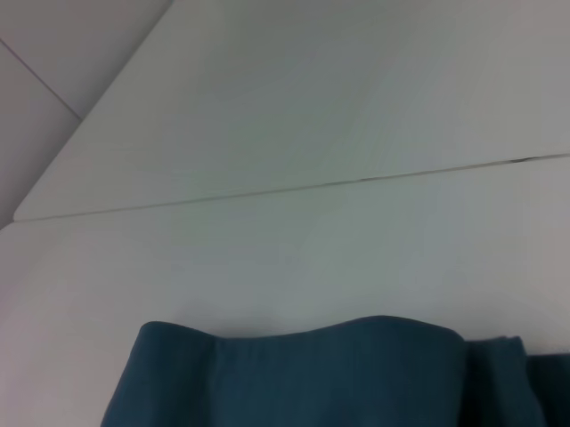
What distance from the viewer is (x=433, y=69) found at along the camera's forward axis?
45.0 cm

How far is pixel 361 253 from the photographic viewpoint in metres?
0.358

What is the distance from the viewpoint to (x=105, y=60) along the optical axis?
0.948 metres

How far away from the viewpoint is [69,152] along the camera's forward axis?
32.17 inches

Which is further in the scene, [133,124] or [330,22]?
[133,124]

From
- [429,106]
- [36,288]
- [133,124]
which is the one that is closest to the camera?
[429,106]

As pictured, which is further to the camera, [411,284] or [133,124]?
[133,124]

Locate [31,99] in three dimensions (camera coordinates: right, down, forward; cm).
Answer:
(-40.3, -18.3, 85.2)

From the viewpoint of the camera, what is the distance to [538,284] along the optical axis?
0.278m

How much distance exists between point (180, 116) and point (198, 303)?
333mm

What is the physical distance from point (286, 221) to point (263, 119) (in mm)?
168

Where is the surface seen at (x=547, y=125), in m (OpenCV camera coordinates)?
(0.163, -0.057, 0.345)

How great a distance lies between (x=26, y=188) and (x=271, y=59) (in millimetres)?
467

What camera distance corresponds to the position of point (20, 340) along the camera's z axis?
1.737ft

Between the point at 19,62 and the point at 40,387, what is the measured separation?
22.45 inches

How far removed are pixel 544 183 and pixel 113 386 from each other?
0.328m

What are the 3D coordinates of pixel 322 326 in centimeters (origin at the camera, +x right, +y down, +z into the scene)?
(2.0, 6.8, 33.5)

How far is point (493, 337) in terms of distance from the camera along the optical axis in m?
0.271

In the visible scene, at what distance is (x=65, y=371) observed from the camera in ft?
1.487

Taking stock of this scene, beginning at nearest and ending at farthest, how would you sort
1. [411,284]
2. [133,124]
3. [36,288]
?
[411,284] → [36,288] → [133,124]

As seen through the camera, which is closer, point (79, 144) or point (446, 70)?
point (446, 70)

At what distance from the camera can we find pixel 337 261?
365mm

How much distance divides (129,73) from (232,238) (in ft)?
1.900
